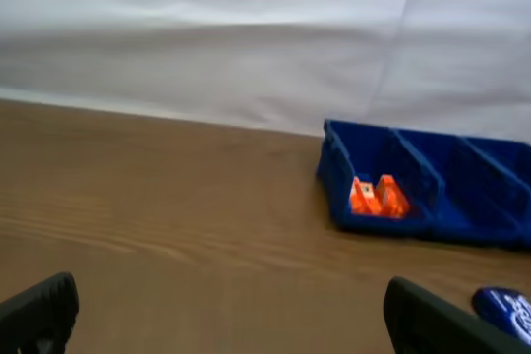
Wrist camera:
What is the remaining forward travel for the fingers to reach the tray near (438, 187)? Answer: About 24.1 centimetres.
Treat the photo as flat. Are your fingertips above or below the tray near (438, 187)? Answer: Below.
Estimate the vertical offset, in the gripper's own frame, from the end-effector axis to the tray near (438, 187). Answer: 8.5 centimetres down.
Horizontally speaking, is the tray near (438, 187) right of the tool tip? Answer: Yes.
